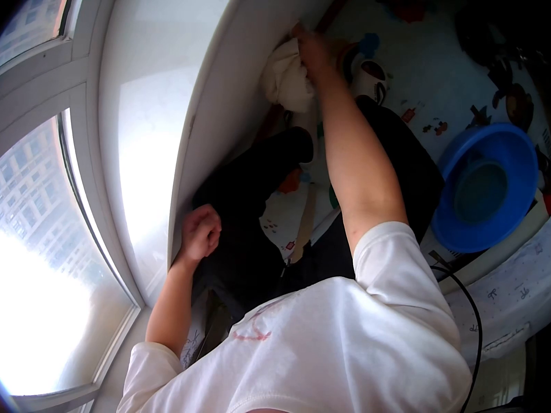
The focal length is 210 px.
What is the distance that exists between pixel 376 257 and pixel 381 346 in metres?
0.091

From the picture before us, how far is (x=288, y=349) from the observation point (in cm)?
17.0

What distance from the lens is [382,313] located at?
0.151 metres

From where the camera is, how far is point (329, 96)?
274mm

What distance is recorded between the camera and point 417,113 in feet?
1.810

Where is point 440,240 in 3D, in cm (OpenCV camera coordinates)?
(62.3, 12.4, 61.1)

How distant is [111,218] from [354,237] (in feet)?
1.262

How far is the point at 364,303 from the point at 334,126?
0.227 meters

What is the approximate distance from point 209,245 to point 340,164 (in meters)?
0.248

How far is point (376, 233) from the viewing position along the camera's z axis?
201 mm

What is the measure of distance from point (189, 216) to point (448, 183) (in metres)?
0.772

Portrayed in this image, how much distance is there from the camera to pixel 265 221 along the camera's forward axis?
1071 millimetres

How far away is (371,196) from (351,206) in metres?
0.029

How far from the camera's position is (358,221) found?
0.236m

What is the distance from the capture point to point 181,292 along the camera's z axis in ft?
1.065

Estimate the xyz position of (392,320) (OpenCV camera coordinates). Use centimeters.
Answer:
(9.9, 9.6, 13.9)

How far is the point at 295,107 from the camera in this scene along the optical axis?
0.338m

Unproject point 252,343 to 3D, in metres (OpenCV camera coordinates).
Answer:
(-0.027, 0.162, 0.210)
